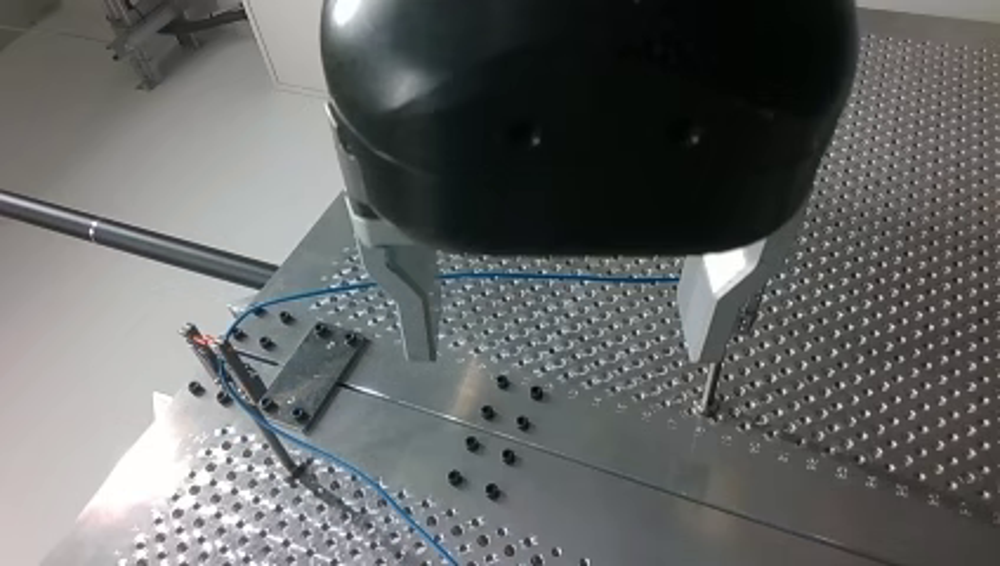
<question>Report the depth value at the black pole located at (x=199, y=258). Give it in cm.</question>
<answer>75.1</answer>
